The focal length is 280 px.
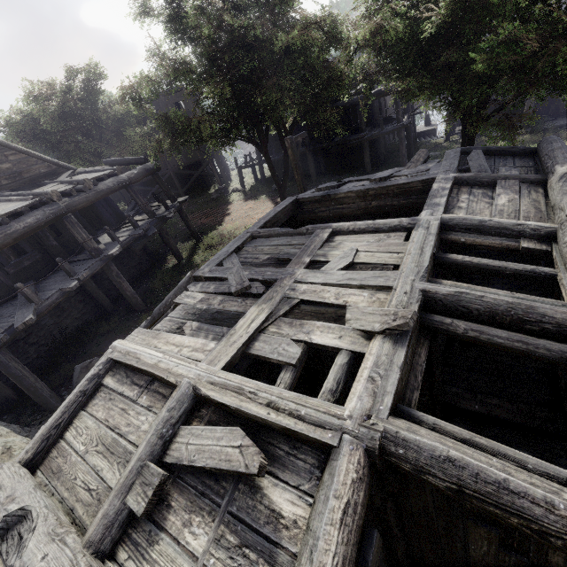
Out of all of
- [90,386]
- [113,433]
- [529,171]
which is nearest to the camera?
[113,433]

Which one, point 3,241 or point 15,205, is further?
point 15,205

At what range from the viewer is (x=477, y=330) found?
3.54 metres

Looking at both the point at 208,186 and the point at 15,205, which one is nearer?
the point at 15,205

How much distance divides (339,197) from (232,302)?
204 inches

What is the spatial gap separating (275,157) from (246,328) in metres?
22.1

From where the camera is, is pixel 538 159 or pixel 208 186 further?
pixel 208 186

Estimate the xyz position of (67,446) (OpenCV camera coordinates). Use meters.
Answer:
(-3.10, 2.35, 4.07)

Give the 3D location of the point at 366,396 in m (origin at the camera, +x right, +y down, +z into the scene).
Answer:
(0.83, 1.14, 2.86)

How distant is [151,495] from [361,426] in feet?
7.47

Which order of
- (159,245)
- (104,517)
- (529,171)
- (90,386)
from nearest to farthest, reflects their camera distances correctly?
1. (104,517)
2. (90,386)
3. (529,171)
4. (159,245)

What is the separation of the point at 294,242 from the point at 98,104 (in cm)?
2590

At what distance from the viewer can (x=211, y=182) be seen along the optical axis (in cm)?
3225

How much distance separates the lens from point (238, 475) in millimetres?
2885

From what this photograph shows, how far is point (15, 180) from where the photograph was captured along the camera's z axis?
36.9 ft

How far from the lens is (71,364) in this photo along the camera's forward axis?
9984 millimetres

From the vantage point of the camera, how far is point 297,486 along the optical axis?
262 centimetres

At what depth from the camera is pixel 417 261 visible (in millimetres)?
4488

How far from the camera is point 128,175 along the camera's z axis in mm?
13750

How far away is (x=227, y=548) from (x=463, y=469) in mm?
2130

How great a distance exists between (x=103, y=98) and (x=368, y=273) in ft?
93.8

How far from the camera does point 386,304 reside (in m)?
4.02

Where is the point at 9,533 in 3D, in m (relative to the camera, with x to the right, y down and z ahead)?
(-3.01, 2.75, 3.12)
